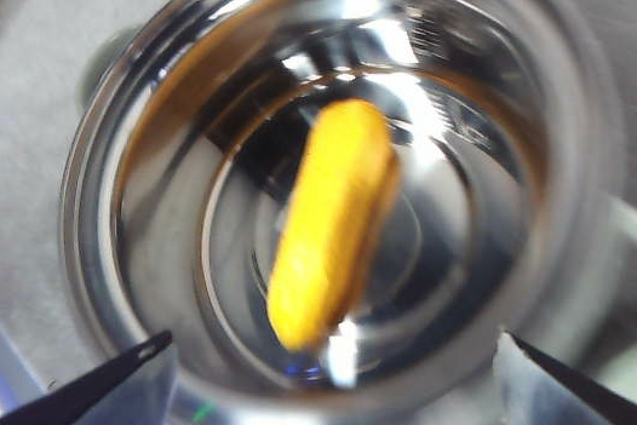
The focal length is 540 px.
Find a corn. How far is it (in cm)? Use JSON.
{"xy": [346, 181], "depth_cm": 27.5}
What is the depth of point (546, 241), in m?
0.190
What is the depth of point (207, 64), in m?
0.303
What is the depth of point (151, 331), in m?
0.246
